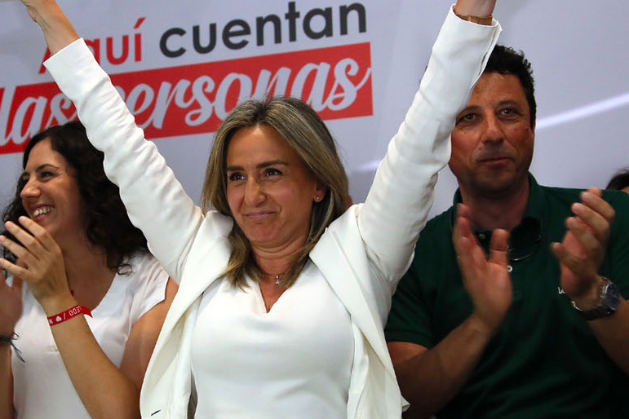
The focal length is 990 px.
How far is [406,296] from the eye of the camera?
225cm

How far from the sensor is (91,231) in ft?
8.02

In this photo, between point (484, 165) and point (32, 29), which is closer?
point (484, 165)

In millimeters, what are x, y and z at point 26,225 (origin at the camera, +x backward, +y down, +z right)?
(-2213, 36, -654)

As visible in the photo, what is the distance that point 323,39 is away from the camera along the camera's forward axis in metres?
3.21

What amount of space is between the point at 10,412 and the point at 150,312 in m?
0.40

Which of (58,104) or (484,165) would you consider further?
(58,104)

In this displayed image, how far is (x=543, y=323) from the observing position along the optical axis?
2.11 meters

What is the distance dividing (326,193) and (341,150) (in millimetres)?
1046

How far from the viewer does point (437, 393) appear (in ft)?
6.69

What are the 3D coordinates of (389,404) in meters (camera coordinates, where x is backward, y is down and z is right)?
(-1.85, 0.36, 0.14)

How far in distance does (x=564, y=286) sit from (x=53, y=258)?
3.51 ft

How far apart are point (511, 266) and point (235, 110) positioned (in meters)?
0.69

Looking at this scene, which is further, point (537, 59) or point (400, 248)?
point (537, 59)

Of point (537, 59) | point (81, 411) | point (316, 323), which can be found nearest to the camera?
point (316, 323)

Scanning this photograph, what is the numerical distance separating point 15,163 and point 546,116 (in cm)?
179

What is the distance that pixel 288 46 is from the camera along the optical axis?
3234 millimetres

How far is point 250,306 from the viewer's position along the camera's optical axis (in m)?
1.91

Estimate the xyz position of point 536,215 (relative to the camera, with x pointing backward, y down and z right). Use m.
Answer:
(-2.25, 0.01, 0.49)

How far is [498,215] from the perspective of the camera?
2276 millimetres

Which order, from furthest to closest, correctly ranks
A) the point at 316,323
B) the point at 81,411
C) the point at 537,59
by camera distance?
the point at 537,59, the point at 81,411, the point at 316,323

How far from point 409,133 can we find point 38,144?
1144 millimetres

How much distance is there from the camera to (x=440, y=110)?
1.82 m
